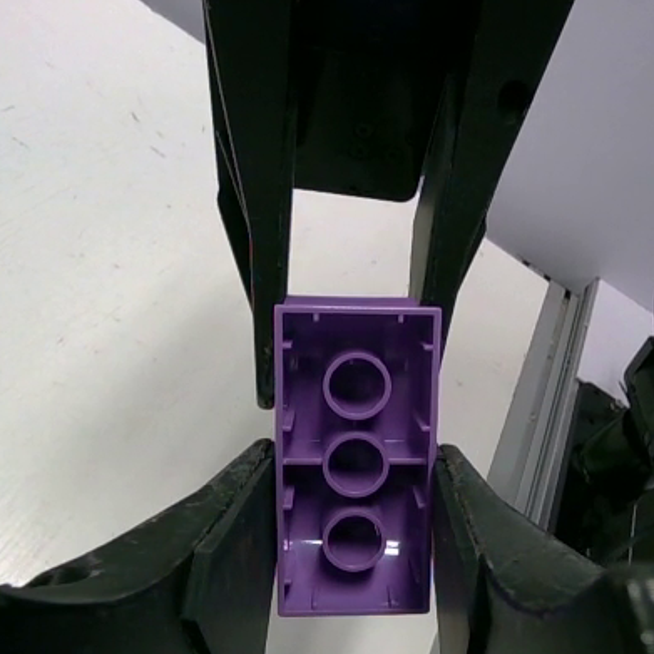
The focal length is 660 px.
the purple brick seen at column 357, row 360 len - 0.065m.
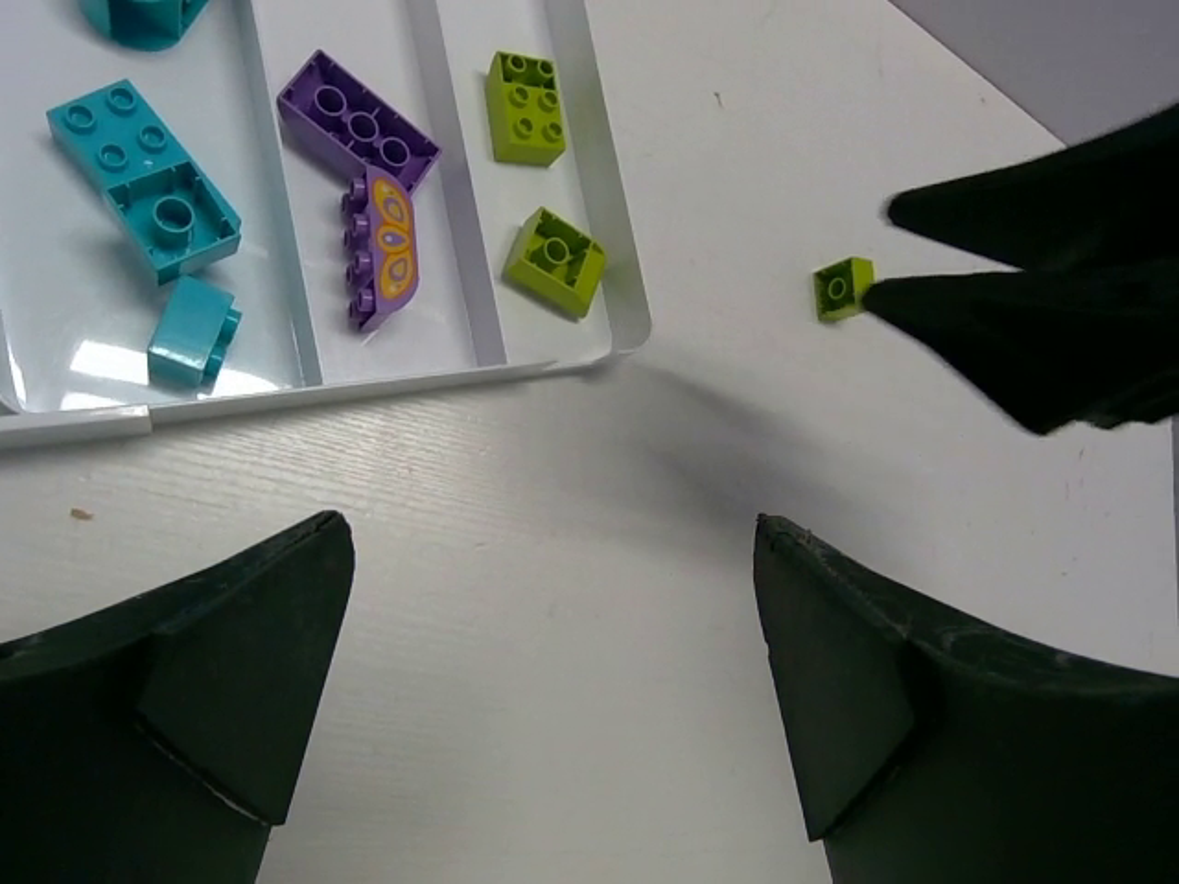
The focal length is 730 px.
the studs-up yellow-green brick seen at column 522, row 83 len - 0.053m.
